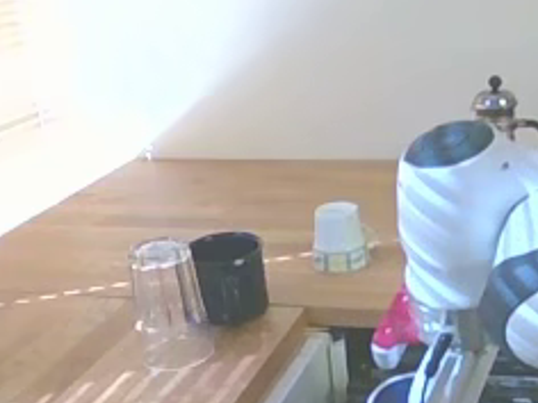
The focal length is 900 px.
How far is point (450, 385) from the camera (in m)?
0.73
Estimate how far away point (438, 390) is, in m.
0.72
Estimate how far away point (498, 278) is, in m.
0.62
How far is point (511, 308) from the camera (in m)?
0.60
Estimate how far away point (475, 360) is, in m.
0.79
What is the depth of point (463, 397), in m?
0.77
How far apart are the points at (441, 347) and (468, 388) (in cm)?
6.8
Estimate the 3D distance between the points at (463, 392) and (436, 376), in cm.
5.3
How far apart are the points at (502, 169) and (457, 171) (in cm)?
3.8
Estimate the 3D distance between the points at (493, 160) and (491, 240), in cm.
6.5
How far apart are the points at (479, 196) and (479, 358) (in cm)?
19.7
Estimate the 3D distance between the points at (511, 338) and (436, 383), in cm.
12.7
